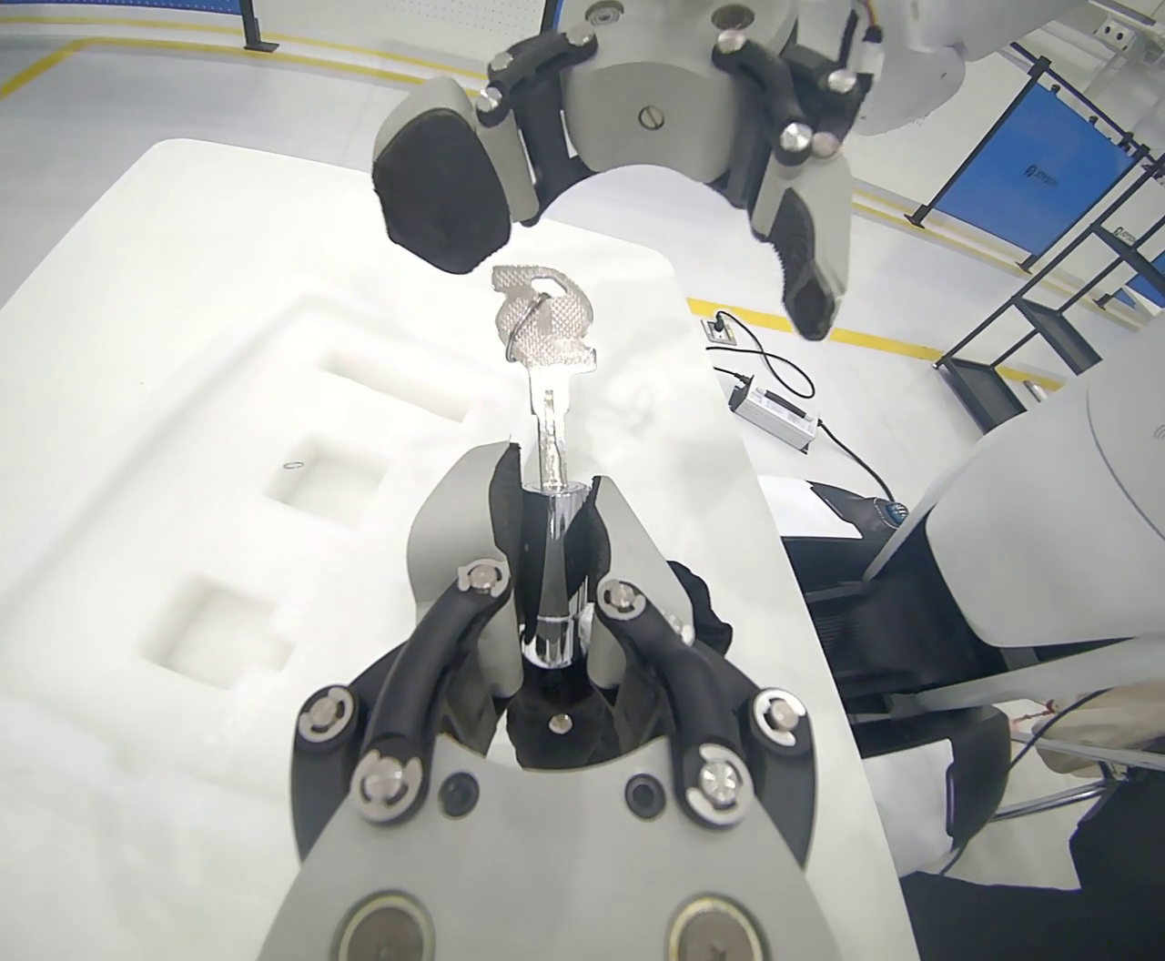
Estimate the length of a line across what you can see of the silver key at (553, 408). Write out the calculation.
Real span ≈ 6.4 cm
Opposite edges: (539, 266), (561, 488)
Span in pixels = √((561 - 539)² + (488 - 266)²) = 223 px
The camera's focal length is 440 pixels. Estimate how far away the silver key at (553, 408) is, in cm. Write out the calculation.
Depth = focal length × real span / span in pixels = 440 × 6.4 / 223 = 12.6 cm
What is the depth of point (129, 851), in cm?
14.0
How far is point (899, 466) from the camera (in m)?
1.528
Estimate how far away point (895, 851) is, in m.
0.472
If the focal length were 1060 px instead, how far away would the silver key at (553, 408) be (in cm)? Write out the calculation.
Depth = focal length × real span / span in pixels = 1060 × 6.4 / 223 = 30.4 cm
